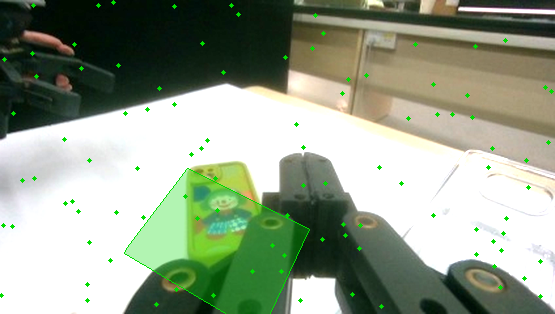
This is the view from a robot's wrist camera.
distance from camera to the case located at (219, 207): 296 millimeters
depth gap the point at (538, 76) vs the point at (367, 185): 865 millimeters
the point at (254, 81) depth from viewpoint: 1635 millimeters
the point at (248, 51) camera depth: 1550 millimeters
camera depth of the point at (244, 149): 428 millimeters
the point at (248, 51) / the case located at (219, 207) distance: 1406 millimeters
